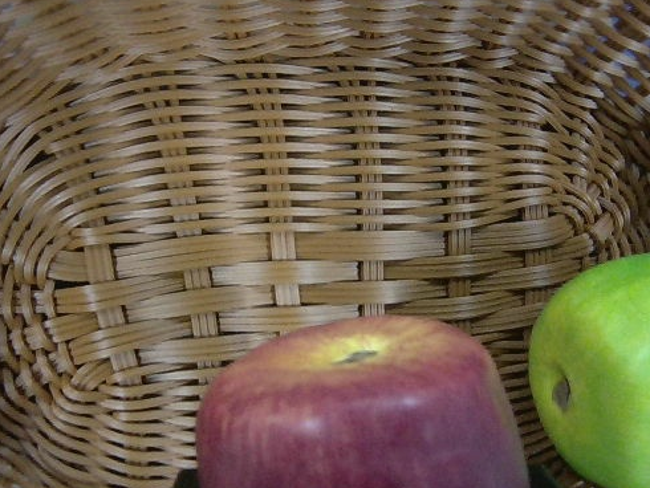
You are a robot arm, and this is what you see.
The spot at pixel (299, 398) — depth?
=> 13.0cm
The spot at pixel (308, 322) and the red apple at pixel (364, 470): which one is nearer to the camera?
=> the red apple at pixel (364, 470)
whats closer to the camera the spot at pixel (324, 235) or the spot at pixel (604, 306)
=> the spot at pixel (604, 306)
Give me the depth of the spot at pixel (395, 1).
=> 21.0cm
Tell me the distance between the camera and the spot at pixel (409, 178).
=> 23.2cm
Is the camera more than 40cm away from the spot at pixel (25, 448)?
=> nope
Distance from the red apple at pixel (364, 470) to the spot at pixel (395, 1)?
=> 15.4cm
